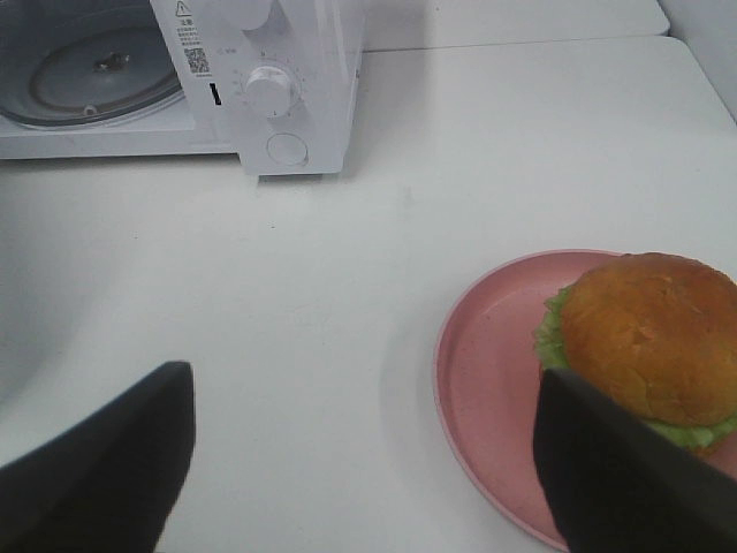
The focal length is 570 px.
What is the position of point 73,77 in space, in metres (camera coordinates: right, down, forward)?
(-0.304, -0.183, 0.599)

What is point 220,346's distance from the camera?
1.404ft

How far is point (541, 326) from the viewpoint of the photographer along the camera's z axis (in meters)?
0.345

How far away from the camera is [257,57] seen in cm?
43.5

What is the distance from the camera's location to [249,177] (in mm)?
553

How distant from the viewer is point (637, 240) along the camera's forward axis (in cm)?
45.7

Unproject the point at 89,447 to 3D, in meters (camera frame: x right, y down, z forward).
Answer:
(-0.039, 0.027, 0.082)

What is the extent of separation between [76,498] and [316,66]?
40.8 centimetres

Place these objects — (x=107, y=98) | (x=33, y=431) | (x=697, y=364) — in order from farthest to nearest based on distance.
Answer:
(x=107, y=98), (x=33, y=431), (x=697, y=364)

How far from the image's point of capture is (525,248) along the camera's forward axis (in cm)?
46.2

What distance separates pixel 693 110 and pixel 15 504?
2.060 feet

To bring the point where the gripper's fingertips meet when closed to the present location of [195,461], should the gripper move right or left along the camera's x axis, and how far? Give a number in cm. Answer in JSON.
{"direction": "left", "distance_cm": 11.2}

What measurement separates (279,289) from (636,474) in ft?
1.279

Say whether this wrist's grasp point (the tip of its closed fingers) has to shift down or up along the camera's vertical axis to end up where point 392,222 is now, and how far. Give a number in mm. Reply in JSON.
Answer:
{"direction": "up", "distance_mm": 59}

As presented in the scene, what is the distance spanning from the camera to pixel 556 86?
0.604m

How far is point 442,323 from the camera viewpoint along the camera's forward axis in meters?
0.423

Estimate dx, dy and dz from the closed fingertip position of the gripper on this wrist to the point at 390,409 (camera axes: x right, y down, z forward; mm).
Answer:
(14, 71, 262)

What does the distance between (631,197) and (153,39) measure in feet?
1.683

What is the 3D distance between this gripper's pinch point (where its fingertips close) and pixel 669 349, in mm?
192

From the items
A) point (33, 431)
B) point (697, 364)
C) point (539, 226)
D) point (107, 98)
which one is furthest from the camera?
point (107, 98)

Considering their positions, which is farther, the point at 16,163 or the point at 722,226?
the point at 16,163

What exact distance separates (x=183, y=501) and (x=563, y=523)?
1.011 ft

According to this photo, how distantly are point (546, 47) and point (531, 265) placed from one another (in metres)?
0.349

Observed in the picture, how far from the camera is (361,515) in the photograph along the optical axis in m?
0.341

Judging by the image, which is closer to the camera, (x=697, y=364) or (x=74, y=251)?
(x=697, y=364)

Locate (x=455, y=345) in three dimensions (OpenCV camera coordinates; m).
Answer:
(0.059, 0.062, 0.396)

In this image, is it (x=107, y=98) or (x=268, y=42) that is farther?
(x=107, y=98)
